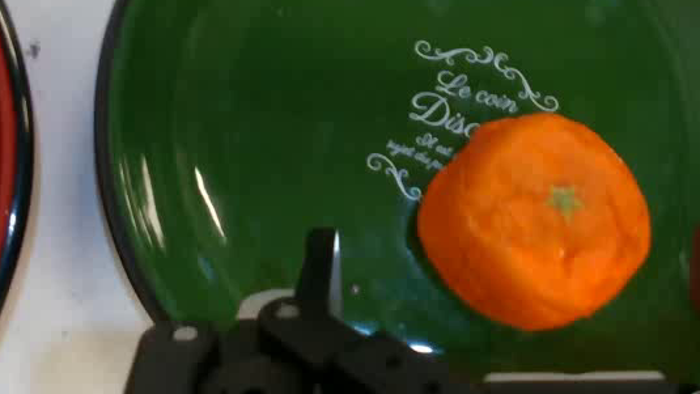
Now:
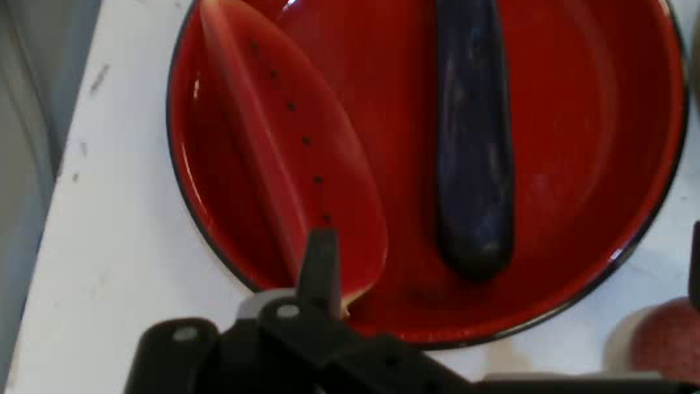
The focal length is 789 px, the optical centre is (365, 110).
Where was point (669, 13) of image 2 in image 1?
[7, 53]
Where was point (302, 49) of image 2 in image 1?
out of view
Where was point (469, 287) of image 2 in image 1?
out of view
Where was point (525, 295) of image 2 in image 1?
out of view
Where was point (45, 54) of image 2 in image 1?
out of view
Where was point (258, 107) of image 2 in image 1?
out of view
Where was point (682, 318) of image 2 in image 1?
out of view
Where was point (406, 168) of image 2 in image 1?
out of view
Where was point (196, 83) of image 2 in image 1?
out of view
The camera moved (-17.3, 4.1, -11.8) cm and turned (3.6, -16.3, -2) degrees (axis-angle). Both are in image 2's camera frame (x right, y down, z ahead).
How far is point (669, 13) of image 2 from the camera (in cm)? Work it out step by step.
Match in image 1: (7, 53)
Lens distortion: small
Corrected for the turn = (7, 53) rotated by (-3.6, 16.3, 2) degrees = (254, 98)
Disparity in x = 254 - 669 = -415 px
Pixels from centre = 254 - 365 = -111 px
Depth = (focal length * move right - pixels from centre * move ahead) / disparity = (789 * (-17.3) - (-111) * (-11.8)) / (-415) = (-13649.7 - 1309.8) / (-415) = -14959.5 / (-415) = 36.0 cm
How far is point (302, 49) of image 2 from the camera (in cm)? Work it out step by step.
Match in image 1: out of view, so can't triangulate
Depth ~ 42.2 cm
